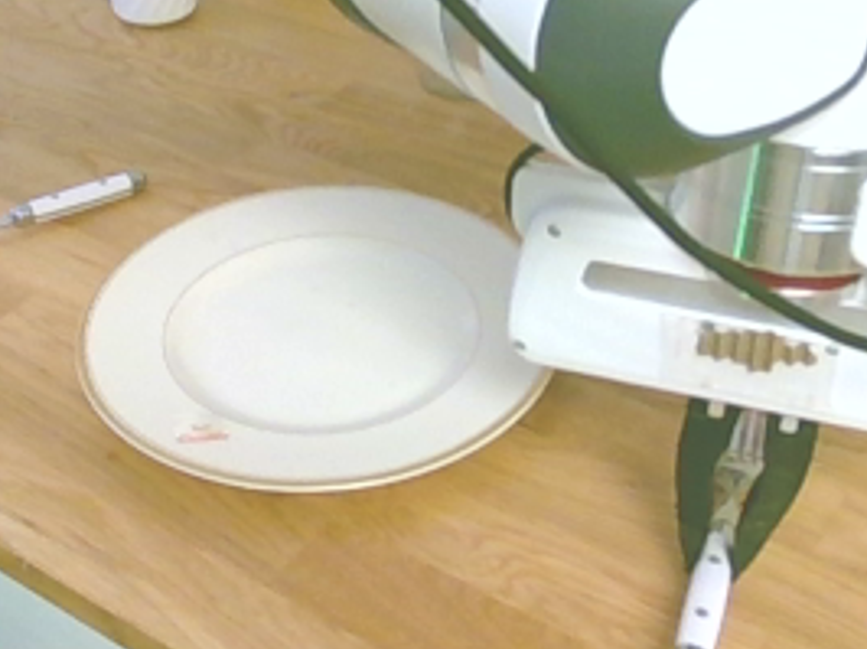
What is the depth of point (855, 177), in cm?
38.7
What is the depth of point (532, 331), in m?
0.489
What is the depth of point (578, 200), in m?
0.453
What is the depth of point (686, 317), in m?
0.462
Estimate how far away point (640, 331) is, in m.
0.472
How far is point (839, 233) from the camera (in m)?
0.398
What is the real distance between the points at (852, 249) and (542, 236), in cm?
11.1
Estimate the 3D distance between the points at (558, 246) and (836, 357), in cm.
10.5
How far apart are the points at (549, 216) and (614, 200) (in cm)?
2.4
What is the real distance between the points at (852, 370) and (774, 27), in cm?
17.2
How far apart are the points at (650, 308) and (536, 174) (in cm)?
6.4
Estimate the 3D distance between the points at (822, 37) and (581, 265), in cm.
15.9
